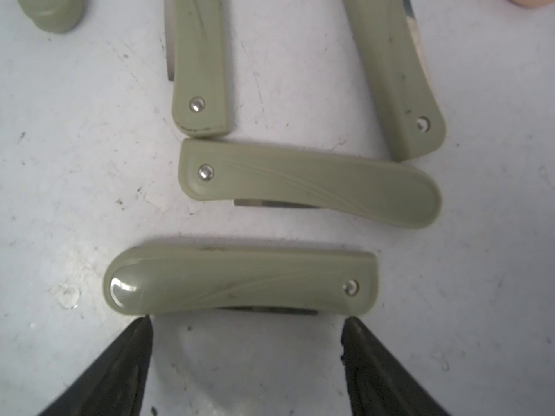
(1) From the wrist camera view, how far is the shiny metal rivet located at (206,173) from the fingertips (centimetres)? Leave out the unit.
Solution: 5.6
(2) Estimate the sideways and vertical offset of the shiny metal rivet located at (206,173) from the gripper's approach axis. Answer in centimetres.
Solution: left: 1.6 / up: 4.7
